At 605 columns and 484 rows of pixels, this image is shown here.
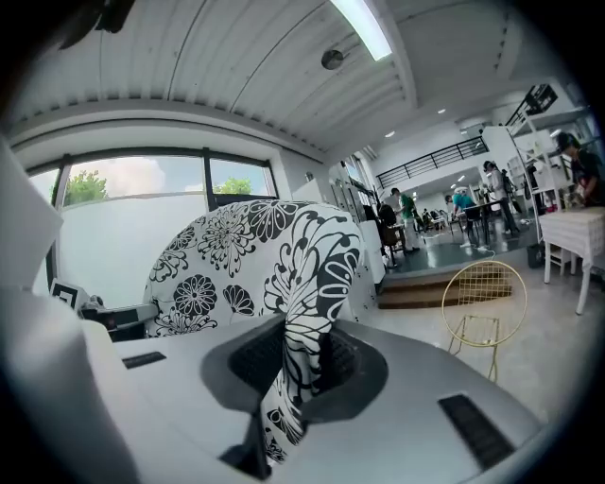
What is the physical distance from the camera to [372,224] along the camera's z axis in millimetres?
2202

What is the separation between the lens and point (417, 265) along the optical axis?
7.108 ft

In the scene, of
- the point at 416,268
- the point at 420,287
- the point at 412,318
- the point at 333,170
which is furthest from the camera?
the point at 333,170

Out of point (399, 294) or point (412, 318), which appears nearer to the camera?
point (412, 318)

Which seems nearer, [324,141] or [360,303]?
[360,303]

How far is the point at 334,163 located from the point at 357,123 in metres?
0.840

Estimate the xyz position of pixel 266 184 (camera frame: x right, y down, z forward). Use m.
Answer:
(-0.491, -0.878, 2.018)

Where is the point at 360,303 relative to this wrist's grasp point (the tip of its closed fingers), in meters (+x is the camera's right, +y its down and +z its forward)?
(0.756, 0.683, 1.476)

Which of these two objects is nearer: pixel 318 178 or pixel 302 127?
pixel 302 127

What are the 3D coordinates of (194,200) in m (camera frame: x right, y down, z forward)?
(-1.089, -0.444, 1.260)

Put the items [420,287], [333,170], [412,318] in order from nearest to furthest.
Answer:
[412,318]
[420,287]
[333,170]

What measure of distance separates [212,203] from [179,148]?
0.805 meters

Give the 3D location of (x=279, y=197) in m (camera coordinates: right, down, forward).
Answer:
(-0.275, -0.651, 1.936)

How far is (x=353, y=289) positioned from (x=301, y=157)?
2.144 metres

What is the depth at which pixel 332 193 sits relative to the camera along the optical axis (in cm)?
167.7

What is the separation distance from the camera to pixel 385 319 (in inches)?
59.06

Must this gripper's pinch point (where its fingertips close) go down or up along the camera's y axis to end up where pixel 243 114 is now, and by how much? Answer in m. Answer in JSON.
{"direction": "up", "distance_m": 1.613}

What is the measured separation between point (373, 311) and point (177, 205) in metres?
2.665

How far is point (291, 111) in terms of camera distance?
4.760 ft

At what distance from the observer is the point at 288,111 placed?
144.3 centimetres

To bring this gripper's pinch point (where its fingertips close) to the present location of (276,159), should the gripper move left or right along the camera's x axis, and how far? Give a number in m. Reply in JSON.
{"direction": "left", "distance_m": 0.316}

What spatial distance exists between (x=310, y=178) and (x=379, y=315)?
6.399 feet

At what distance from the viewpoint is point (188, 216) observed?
120.1cm

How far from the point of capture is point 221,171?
1.547 metres

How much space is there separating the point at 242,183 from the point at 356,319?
2.196 metres

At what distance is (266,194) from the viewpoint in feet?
6.497

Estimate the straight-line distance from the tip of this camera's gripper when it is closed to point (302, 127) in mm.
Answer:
2462
